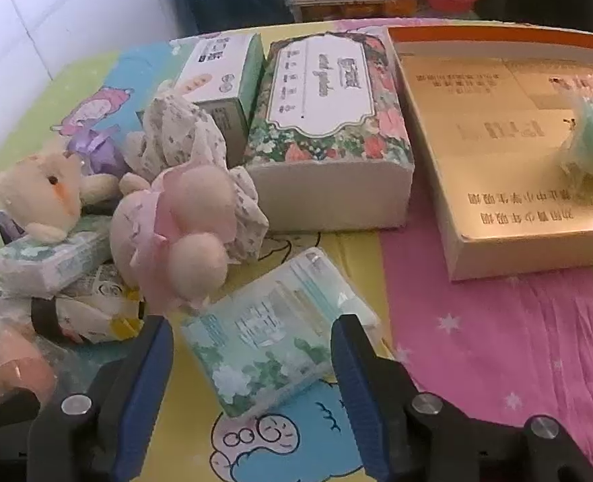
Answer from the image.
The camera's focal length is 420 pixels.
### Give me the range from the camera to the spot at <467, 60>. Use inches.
Around 12.6 in

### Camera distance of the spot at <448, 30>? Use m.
Around 0.308 m

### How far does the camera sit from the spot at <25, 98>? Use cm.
Around 42.2 cm

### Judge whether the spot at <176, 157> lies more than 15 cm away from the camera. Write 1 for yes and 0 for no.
1

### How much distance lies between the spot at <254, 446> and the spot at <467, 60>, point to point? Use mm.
Around 339 mm

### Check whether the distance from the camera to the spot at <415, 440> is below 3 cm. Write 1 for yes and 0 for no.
0

